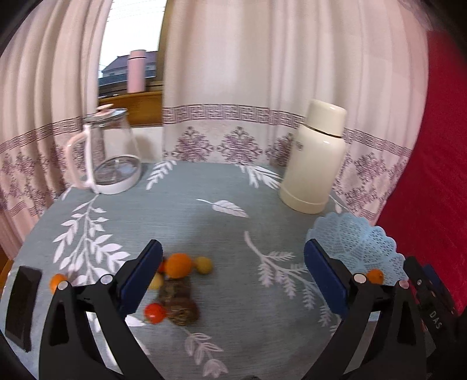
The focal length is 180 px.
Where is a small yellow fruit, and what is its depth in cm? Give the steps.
Location: (204, 264)
Endpoints: (193, 265), (213, 265)
Apparent size = 213 - 193 = 20 px
Actual size ~ 2.7 cm
Depth = focal length * actual size / apparent size = 180 * 2.7 / 20 = 24.3 cm
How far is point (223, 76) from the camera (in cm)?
44.9
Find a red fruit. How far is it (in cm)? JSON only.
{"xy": [155, 313], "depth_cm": 16.0}
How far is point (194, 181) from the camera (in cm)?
43.8
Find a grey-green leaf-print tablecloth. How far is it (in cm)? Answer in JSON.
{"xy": [222, 181], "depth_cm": 45.1}
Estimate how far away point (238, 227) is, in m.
0.32
